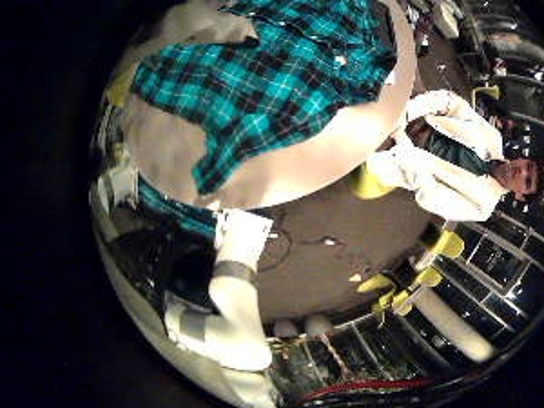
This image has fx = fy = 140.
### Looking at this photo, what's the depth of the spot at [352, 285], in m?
Maybe 1.816 m.

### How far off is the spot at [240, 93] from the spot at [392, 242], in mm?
It comes to 2231 mm.

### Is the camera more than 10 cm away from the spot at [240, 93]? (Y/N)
Y

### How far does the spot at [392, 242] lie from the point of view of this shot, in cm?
141.0 cm.

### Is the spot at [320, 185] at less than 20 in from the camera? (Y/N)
Y

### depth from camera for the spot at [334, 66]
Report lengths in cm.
Depth: 15.2 cm.

